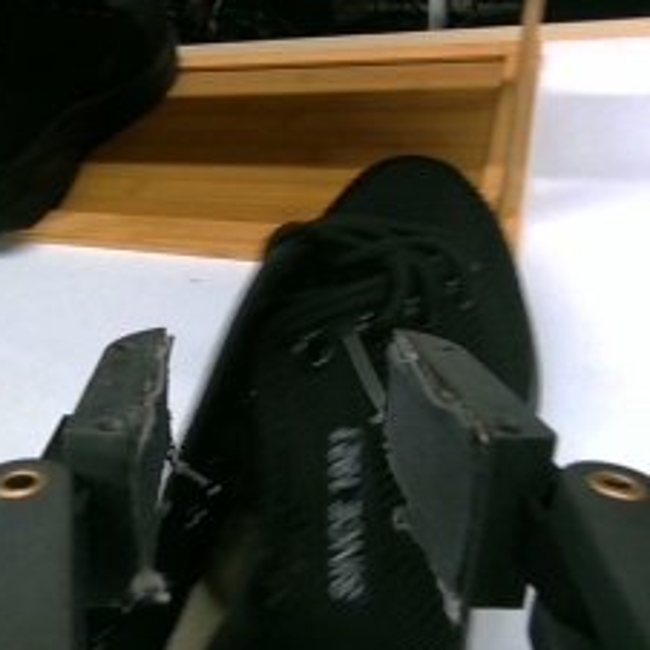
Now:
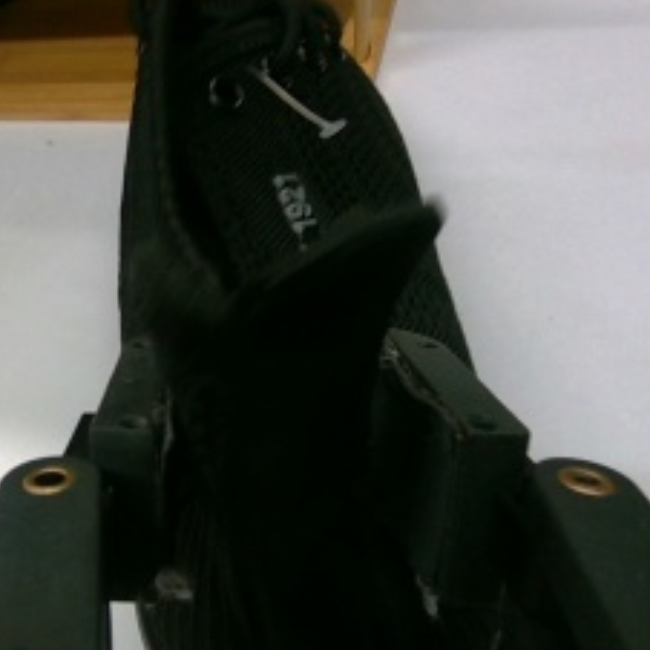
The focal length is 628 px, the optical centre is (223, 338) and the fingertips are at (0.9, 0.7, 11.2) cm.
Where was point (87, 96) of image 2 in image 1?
[229, 236]
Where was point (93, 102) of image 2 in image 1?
[235, 242]
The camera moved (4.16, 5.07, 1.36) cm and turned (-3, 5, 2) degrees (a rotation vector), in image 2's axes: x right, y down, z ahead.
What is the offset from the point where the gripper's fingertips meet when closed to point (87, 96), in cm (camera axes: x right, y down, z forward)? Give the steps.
Same point in image 1: (229, 236)
Lens distortion: small
Without the rotation = (229, 236) rotated by (3, -5, -2) degrees = (170, 202)
Shift in y = 202 - 96 = 106 px
Pixels from centre = 202 - 338 = -136 px
Depth = (focal length · move down - pixels from centre · move ahead) / shift = (628 · 5.07 - (-136) · 1.36) / 106 = (3183.96 - (-184.96)) / 106 = 3368.92 / 106 = 31.8 cm
Right of the camera = (x - centre x) · depth / focal length = (87 - 223) · 31.8 / 628 = -6.9 cm
Down from the camera = (y - centre y) · depth / focal length = (96 - 338) · 31.8 / 628 = -12.3 cm
Offset = (right, down, depth) - fingertips = (-6.9, -12.3, 31.8) - (0.9, 0.7, 11.2) = (-7.8, -13.0, 20.6) cm
Is that point where the fingertips would close? no
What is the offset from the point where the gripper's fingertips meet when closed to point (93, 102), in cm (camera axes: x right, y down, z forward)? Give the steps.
Same point in image 1: (235, 242)
Lens distortion: small
Without the rotation = (235, 242) rotated by (3, -5, -2) degrees = (176, 208)
Shift in y = 208 - 102 = 106 px
Pixels from centre = 208 - 338 = -130 px
Depth = (focal length · move down - pixels from centre · move ahead) / shift = (628 · 5.07 - (-130) · 1.36) / 106 = (3183.96 - (-176.8)) / 106 = 3360.76 / 106 = 31.7 cm
Right of the camera = (x - centre x) · depth / focal length = (93 - 223) · 31.7 / 628 = -6.6 cm
Down from the camera = (y - centre y) · depth / focal length = (102 - 338) · 31.7 / 628 = -11.9 cm
Offset = (right, down, depth) - fingertips = (-6.6, -11.9, 31.7) - (0.9, 0.7, 11.2) = (-7.5, -12.6, 20.5) cm
Is that point where the fingertips would close? no
